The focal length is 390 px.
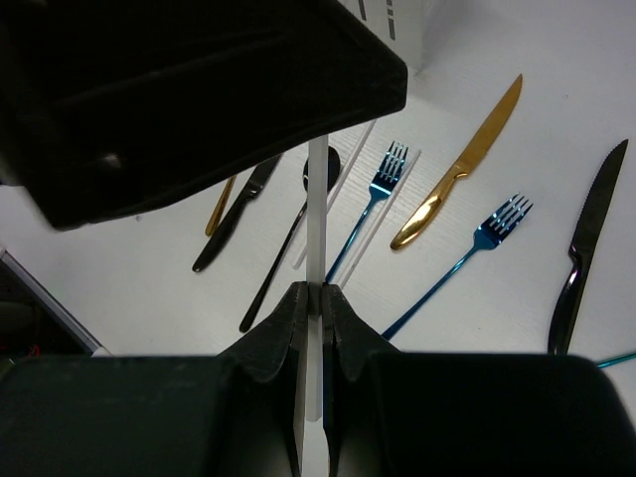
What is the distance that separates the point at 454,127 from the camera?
38.9cm

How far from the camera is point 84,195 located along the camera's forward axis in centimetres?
7.0

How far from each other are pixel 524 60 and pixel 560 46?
1.40 inches

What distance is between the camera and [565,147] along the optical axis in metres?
0.360

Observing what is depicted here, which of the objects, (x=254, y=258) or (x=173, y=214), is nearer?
(x=254, y=258)

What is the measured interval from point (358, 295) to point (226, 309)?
0.457ft

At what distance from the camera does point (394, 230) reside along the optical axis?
38.4cm

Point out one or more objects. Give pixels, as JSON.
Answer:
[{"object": "pale chopstick", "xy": [318, 214]}]

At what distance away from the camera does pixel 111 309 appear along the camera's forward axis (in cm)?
44.2

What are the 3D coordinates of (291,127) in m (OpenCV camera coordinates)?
(-0.005, -0.025, 0.089)

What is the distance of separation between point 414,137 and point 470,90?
7.3 cm

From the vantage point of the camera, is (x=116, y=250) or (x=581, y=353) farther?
(x=116, y=250)

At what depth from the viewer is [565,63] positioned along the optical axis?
376 mm

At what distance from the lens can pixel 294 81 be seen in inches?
3.34

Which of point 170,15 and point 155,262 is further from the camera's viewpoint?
point 155,262

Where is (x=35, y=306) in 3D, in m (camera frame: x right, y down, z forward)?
(-0.338, 0.084, 0.468)

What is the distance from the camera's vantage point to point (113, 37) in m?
0.069

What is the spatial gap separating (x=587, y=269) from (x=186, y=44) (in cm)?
37.1
